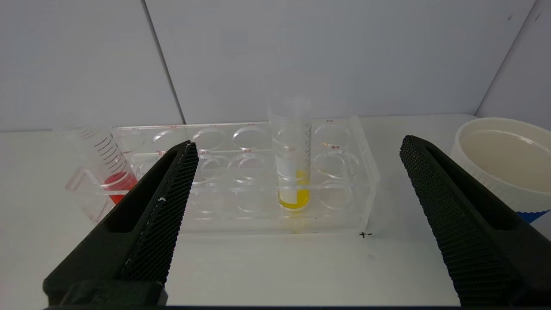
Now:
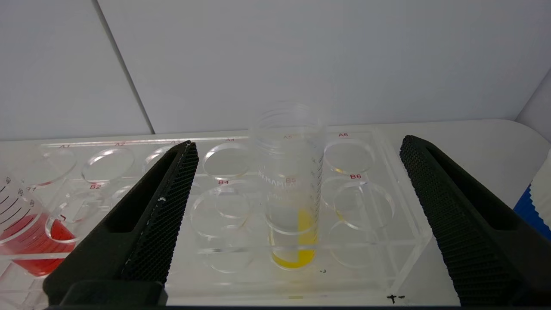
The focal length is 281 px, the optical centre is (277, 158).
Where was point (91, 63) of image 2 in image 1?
[142, 68]
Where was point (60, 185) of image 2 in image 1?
[135, 154]
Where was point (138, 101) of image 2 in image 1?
[175, 97]
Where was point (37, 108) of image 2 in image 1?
[97, 102]
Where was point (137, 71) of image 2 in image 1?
[176, 74]
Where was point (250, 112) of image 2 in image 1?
[262, 105]
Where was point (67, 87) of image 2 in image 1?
[122, 86]
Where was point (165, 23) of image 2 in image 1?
[200, 38]
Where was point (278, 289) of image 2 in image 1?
[283, 227]
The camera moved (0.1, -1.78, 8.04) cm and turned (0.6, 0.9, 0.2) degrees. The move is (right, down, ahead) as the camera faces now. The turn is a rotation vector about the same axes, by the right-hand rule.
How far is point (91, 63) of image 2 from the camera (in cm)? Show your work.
Same point in image 1: (142, 68)
Lens distortion: small
Without the rotation = (142, 68) rotated by (-0.6, -0.9, -0.2) degrees = (137, 71)
Disparity in x = 137 - 91 = 46 px
Pixels from centre = 137 - 277 = -140 px
Depth = (focal length * move right - pixels from centre * move ahead) / disparity = (281 * 0.1 - (-140) * 8.04) / 46 = (28.1 - (-1125.6)) / 46 = 1153.7 / 46 = 25.1 cm
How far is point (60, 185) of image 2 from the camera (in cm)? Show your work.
Same point in image 1: (135, 154)
Lens distortion: small
Without the rotation = (135, 154) rotated by (-0.6, -0.9, -0.2) degrees = (129, 157)
Disparity in x = 129 - 60 = 69 px
Pixels from centre = 129 - 277 = -148 px
Depth = (focal length * move right - pixels from centre * move ahead) / disparity = (281 * 0.1 - (-148) * 8.04) / 69 = (28.1 - (-1189.92)) / 69 = 1218.02 / 69 = 17.7 cm
